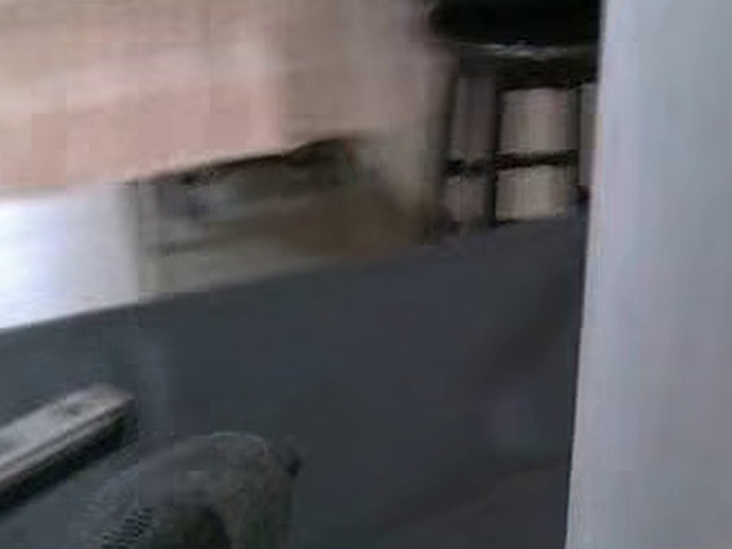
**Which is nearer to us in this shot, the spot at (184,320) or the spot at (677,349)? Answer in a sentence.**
In the comparison between the spot at (184,320) and the spot at (677,349), the closer to the camera is the spot at (677,349).

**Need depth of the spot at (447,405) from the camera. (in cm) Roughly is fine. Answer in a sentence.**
Along the camera's viewing axis, the spot at (447,405) is 35 centimetres out.

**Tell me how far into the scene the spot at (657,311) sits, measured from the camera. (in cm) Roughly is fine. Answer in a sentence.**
The depth of the spot at (657,311) is 6 centimetres.

